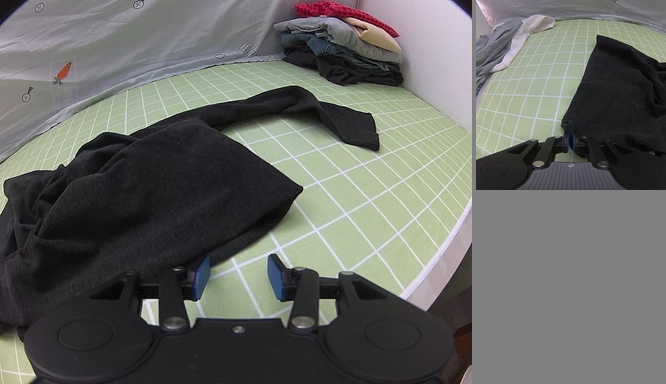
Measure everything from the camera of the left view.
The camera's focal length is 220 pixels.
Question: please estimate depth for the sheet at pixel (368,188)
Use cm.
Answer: 21.1 centimeters

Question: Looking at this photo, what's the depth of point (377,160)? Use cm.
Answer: 24.4 centimeters

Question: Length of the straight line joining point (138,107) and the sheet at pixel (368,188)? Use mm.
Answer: 421 millimeters

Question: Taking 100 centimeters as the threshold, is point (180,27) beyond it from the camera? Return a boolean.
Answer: false

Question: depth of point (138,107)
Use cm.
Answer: 37.5 centimeters

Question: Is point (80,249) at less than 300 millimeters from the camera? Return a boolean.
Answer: true

